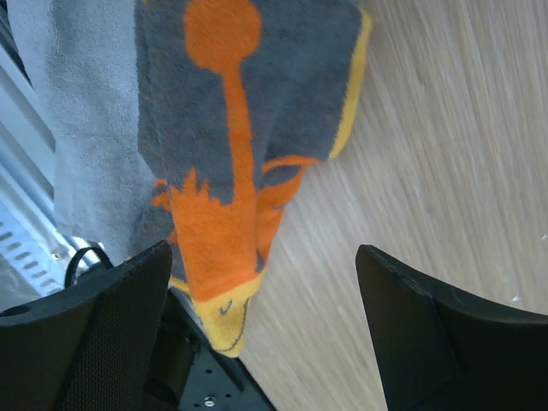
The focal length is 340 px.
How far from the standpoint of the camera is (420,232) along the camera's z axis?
277 millimetres

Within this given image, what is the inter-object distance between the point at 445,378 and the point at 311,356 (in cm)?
28.7

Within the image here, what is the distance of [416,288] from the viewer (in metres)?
0.09

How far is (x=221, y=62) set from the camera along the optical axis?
16.4 centimetres

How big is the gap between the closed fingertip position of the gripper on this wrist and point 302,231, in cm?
13.5

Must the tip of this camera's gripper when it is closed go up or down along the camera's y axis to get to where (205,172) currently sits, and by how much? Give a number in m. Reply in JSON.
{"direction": "up", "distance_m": 0.037}

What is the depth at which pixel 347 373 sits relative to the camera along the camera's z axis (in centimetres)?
34.8

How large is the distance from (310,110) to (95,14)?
15.0 centimetres

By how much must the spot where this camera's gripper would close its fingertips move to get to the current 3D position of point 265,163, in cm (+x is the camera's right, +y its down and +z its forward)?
(-0.2, -4.6, 6.8)

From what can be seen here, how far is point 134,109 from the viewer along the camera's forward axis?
0.24 metres

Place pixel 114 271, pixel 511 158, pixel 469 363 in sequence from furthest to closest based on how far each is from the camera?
1. pixel 511 158
2. pixel 114 271
3. pixel 469 363

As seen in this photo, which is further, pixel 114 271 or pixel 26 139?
pixel 26 139

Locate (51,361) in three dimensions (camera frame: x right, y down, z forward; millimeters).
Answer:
(-44, 31, 66)

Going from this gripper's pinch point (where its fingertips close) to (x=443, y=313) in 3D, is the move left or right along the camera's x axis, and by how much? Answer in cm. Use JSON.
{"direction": "right", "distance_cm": 4.3}

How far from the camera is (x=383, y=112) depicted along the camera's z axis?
0.784ft

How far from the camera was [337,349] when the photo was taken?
0.34 metres

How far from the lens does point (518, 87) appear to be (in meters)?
0.23

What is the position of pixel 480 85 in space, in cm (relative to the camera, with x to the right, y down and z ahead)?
(14.1, -8.4, 22.8)

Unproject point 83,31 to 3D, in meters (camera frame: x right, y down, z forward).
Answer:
(-0.123, -0.113, 0.214)

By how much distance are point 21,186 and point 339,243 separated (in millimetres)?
265

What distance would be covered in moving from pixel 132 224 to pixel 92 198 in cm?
3.5

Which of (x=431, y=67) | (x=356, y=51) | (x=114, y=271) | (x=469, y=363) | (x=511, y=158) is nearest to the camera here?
(x=469, y=363)

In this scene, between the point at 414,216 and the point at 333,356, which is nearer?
the point at 414,216

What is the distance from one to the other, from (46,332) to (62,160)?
0.23 m

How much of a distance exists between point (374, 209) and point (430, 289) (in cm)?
18.3

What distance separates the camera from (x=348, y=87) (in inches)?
8.10
